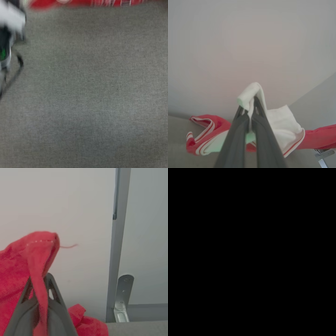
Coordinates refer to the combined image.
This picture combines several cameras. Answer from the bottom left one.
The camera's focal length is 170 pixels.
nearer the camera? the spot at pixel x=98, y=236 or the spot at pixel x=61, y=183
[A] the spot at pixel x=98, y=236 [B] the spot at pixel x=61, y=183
B
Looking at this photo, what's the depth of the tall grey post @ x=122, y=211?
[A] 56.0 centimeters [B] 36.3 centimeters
B
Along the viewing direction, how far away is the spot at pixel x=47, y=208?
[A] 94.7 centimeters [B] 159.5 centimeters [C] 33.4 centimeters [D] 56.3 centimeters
C
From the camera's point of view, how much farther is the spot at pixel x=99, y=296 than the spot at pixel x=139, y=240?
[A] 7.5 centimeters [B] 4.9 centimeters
A
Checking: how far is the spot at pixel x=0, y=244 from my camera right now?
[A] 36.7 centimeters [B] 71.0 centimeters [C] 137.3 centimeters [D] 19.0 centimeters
A
